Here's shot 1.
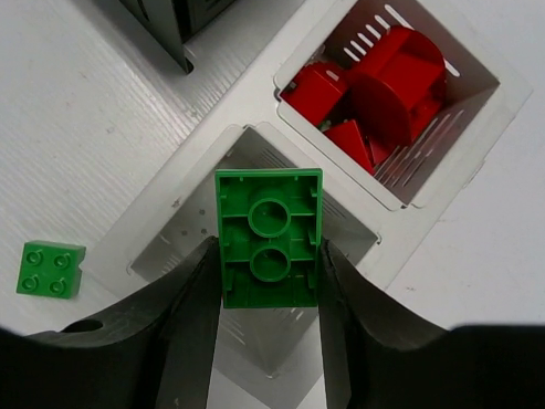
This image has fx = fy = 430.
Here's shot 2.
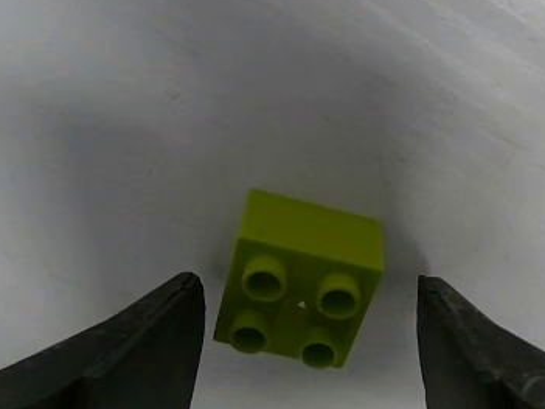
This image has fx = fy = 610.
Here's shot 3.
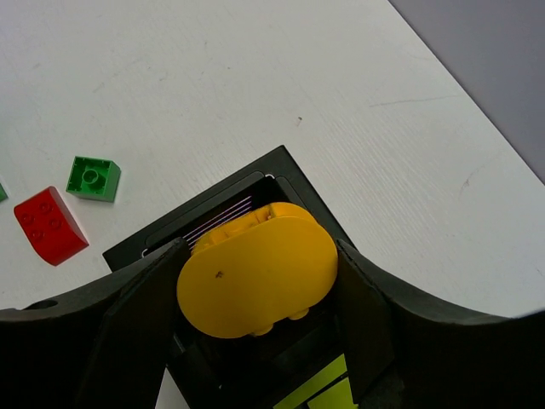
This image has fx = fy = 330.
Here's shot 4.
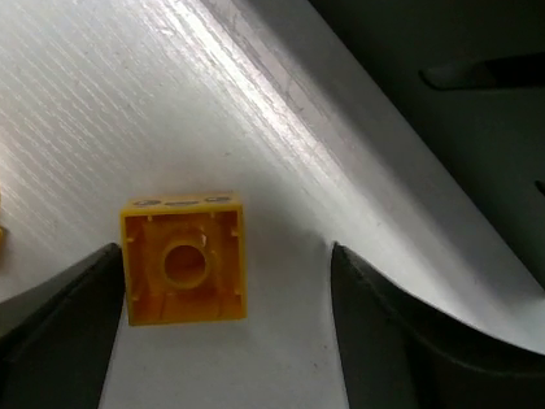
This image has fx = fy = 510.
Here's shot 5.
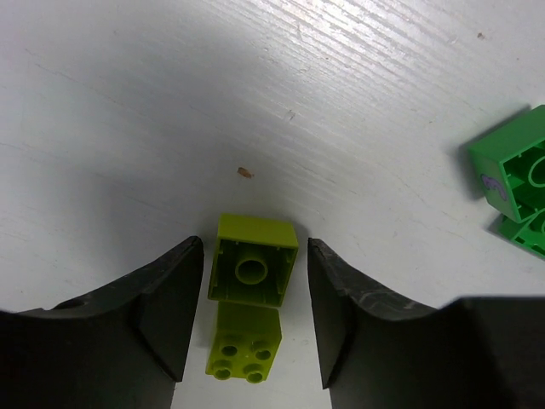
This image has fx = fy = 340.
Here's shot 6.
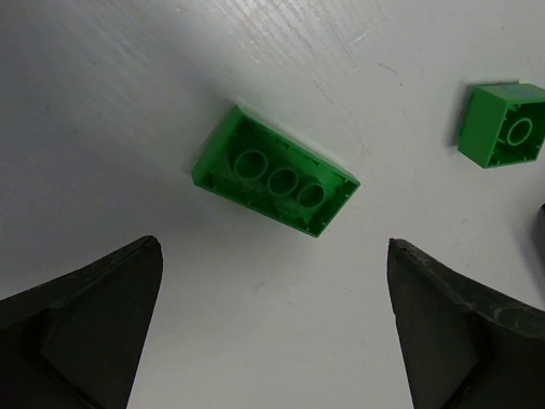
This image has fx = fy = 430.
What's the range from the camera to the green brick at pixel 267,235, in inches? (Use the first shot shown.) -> 5.5 in
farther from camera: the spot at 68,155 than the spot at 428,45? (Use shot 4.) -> yes
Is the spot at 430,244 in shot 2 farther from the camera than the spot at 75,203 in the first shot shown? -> no
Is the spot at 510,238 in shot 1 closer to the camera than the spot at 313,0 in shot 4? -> no
